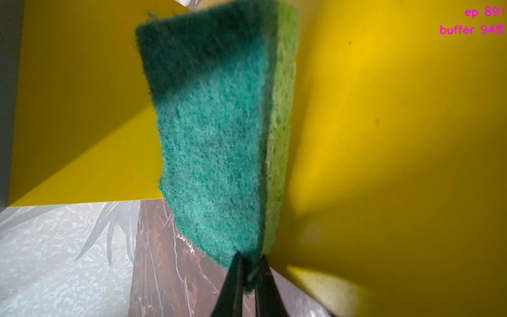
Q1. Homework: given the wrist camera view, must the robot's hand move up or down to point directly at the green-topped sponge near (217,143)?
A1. Up in the wrist-cam view.

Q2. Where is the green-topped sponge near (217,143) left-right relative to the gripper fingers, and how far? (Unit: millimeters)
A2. From here, 13 mm left.

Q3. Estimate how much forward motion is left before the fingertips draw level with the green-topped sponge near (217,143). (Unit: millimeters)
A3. 18 mm.

